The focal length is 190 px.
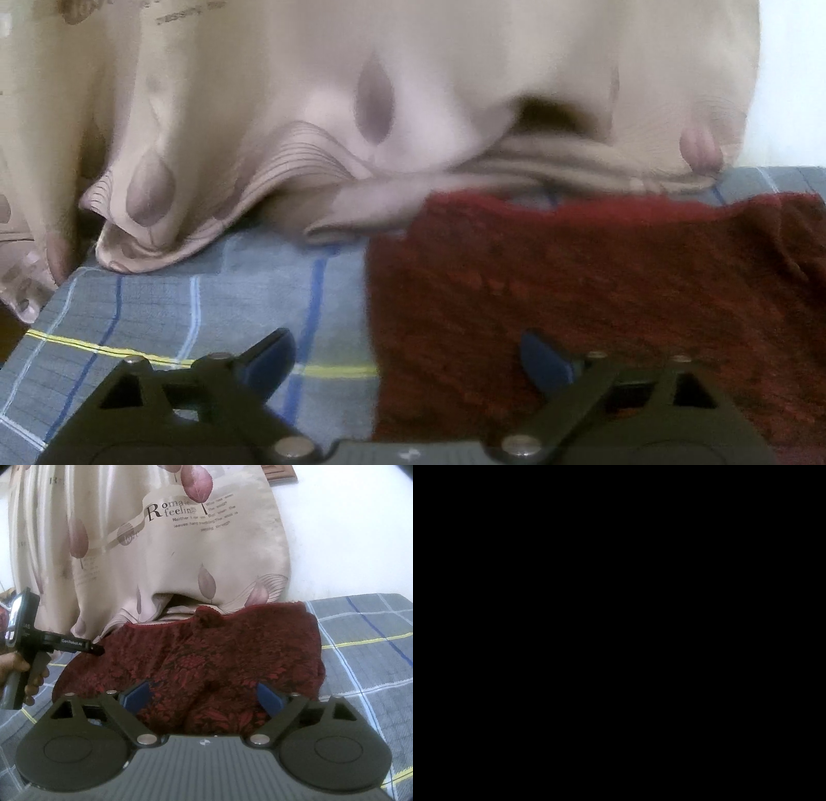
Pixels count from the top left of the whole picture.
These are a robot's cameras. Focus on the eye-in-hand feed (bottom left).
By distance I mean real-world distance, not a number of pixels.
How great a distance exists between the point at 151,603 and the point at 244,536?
0.296m

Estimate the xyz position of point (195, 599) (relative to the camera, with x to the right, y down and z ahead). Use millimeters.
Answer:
(-27, -97, 481)

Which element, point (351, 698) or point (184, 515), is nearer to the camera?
point (351, 698)

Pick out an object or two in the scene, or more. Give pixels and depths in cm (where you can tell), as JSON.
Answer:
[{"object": "beige curtain", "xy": [168, 555], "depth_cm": 40.4}, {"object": "dark red patterned garment", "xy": [212, 656]}, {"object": "white wall", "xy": [348, 529], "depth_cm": 30.6}, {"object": "grey plaid sheet", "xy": [367, 651], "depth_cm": 19.5}]

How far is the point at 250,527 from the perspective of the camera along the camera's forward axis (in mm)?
387

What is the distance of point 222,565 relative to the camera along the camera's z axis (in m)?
0.451

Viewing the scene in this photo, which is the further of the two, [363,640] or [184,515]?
[184,515]

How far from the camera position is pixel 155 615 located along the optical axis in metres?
0.508

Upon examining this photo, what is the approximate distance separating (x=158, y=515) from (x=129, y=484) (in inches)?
9.06

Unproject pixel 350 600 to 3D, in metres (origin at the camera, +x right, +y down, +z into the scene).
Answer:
(0.337, -0.085, 0.345)

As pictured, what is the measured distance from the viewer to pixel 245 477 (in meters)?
0.328

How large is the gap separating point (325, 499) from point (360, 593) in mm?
248

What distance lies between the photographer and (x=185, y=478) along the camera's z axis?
34.7cm

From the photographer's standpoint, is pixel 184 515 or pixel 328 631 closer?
pixel 328 631

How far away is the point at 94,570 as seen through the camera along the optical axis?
50.1cm

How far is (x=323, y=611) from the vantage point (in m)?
0.344

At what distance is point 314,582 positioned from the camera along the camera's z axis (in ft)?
1.305

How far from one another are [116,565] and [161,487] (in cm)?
30.8
